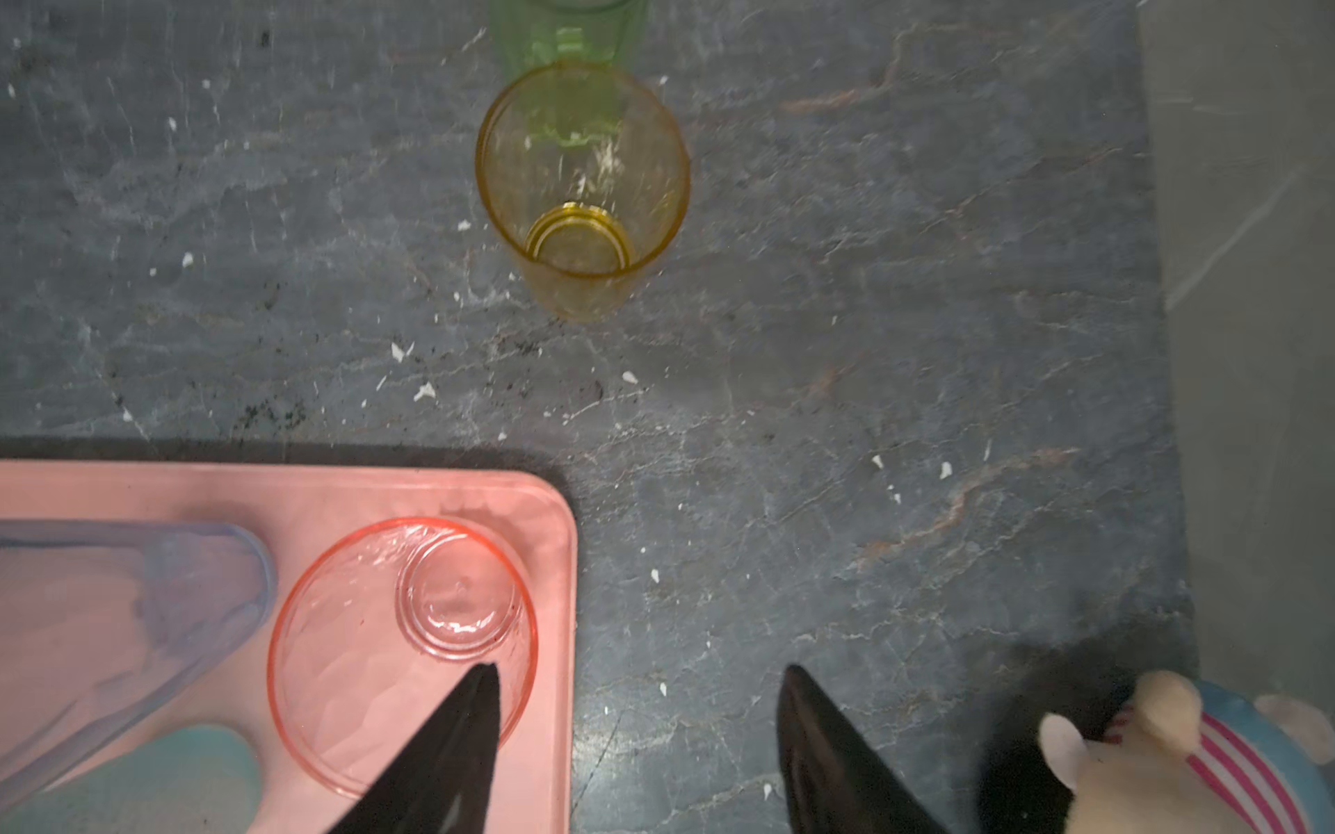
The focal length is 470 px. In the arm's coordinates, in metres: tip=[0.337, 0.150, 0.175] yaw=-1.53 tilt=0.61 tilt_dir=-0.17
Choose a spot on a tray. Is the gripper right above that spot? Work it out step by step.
Tray: at (299, 505)
Going straight down, the gripper lands at: (589, 556)
Error right in the image ≈ -0.144 m
Error up in the image ≈ 0.028 m
Image right, in the arm's axes = (cos(yaw), sin(yaw)) = (cos(-1.53), sin(-1.53)) = (0.041, -0.999)
Image up, in the arm's axes = (-sin(yaw), cos(yaw)) = (0.999, 0.041)
Move = error right * image right + error up * image up = -0.144 * (0.041, -0.999) + 0.028 * (0.999, 0.041) = (0.022, 0.145) m
Target = tip + move = (0.337, 0.150) + (0.022, 0.145) = (0.359, 0.295) m
Length of the move = sqrt(0.022^2 + 0.145^2) = 0.147 m
Lined up (within 0.02 m)? 0.147 >= 0.02, so no
